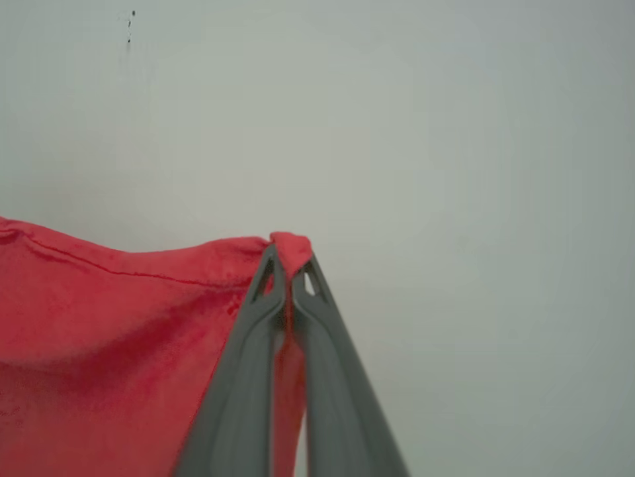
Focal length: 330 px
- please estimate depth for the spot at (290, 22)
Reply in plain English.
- Seen from the camera, the spot at (290, 22) lies at a depth of 40.4 centimeters.
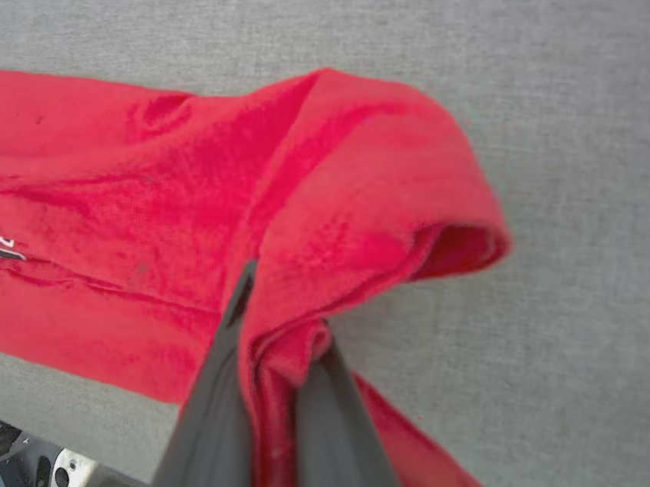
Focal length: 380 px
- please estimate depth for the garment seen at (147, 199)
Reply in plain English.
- Seen from the camera, the garment seen at (147, 199) lies at a depth of 16.2 centimeters.
